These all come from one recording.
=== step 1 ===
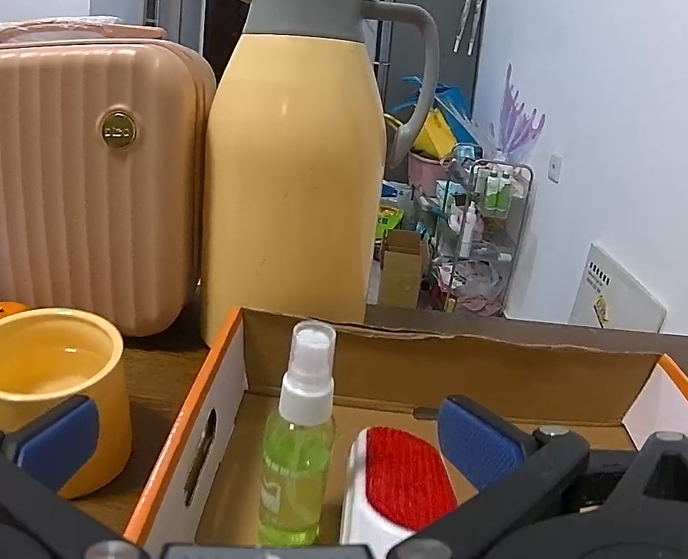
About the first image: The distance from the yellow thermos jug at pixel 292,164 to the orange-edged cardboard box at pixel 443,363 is 0.170 metres.
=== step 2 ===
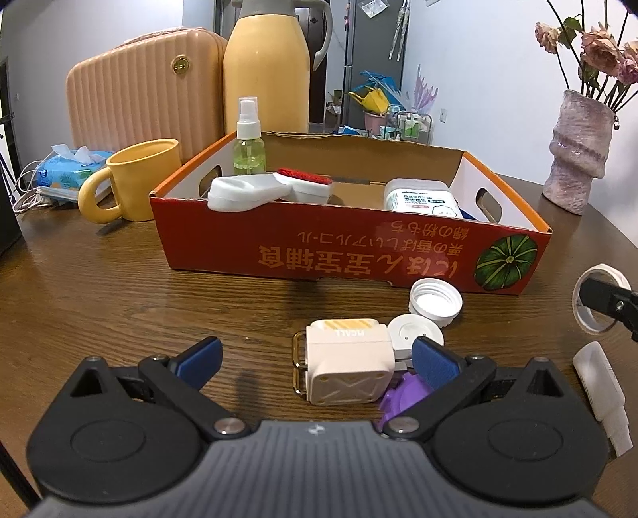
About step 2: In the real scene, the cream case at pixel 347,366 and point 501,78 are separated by 1.375 metres, point to point.
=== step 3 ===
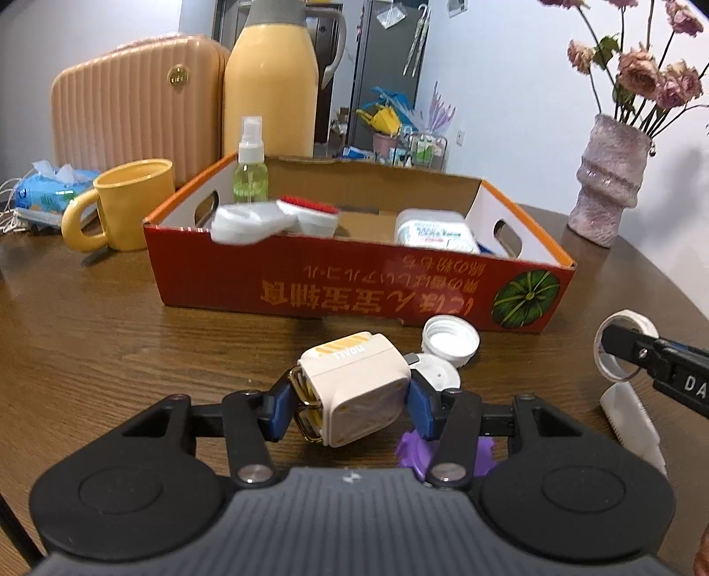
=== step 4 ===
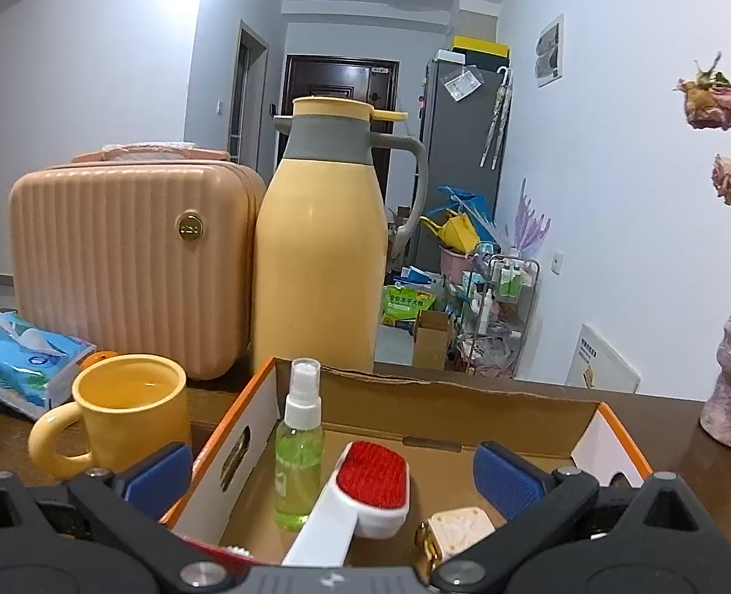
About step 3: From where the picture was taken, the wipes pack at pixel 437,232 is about 0.250 metres away.
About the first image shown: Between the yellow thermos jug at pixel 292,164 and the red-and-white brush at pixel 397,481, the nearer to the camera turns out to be the red-and-white brush.
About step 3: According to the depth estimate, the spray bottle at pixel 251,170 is 0.259 metres from the camera.
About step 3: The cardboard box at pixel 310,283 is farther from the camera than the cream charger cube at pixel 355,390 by 0.099 metres.
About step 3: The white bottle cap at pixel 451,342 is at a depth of 0.220 metres.
